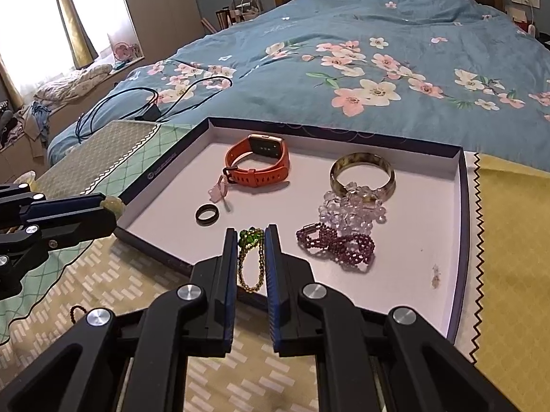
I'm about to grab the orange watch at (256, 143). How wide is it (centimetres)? Around 7.1 cm, I'd say.
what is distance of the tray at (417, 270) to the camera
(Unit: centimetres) 17.5 cm, roughly.
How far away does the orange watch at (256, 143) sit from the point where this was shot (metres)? I'd say 0.319 m.
